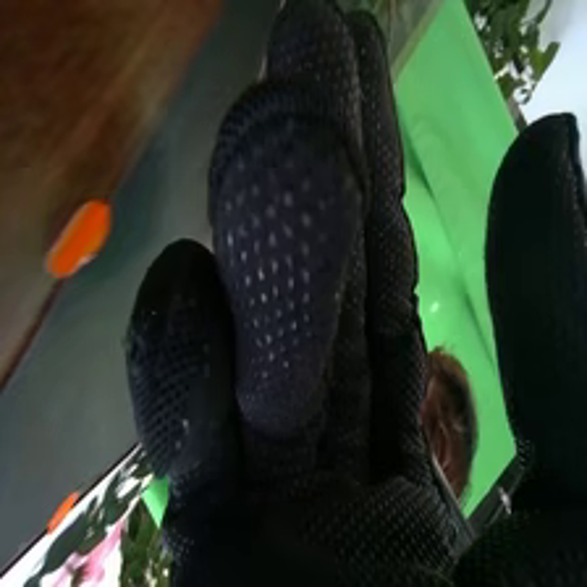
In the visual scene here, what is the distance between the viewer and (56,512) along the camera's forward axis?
151mm

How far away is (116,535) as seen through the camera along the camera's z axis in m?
0.293

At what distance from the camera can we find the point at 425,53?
119.6 cm

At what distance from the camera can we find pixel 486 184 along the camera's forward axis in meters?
1.214

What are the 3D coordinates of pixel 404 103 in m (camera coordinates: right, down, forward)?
(0.440, -0.428, 1.195)

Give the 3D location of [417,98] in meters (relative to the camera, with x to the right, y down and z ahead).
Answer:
(0.494, -0.441, 1.196)

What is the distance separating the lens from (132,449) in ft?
0.692

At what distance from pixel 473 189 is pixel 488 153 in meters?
0.106

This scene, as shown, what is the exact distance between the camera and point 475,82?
1.205 meters

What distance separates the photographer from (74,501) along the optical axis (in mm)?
166

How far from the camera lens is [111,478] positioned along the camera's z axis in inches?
7.86

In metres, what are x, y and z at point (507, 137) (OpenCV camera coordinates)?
(0.871, -0.358, 1.212)

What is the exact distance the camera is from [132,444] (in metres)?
0.205
